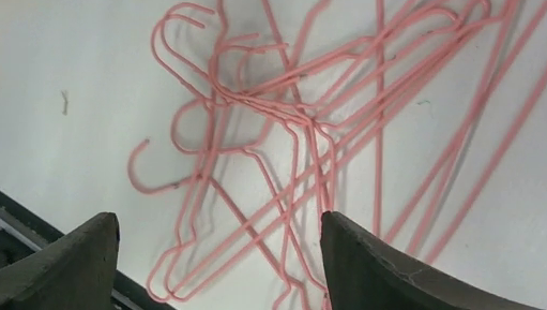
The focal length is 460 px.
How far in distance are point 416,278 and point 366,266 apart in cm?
1.3

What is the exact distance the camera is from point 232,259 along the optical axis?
1.515 feet

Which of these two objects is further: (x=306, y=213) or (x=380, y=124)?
(x=306, y=213)

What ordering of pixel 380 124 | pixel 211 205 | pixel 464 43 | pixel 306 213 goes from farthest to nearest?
1. pixel 211 205
2. pixel 306 213
3. pixel 380 124
4. pixel 464 43

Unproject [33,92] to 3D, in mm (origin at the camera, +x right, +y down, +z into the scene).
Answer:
(-313, -81, 575)

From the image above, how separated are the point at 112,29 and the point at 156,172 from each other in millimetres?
170

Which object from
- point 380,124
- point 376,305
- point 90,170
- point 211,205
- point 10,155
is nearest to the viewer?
point 376,305

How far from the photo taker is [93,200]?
1.811 ft

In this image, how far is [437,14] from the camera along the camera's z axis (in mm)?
381

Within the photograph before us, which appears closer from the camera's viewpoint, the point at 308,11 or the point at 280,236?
the point at 308,11

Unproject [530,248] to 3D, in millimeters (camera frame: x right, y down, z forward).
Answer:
(196, 72, 374)

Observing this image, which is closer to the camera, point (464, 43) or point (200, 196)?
point (464, 43)

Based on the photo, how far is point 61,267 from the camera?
93mm

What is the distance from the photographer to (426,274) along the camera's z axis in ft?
0.319

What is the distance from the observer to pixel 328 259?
0.143 metres

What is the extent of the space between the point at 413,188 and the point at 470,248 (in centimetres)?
6.4

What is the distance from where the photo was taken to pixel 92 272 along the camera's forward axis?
0.113 m

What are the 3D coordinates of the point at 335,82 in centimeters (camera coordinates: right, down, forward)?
(5.1, -6.1, 39.8)

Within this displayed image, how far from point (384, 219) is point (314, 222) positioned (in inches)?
2.54

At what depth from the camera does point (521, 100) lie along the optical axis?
1.202ft

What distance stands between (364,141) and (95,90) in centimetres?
31.9

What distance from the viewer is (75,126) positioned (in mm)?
551

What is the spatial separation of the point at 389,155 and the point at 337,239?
0.952 ft
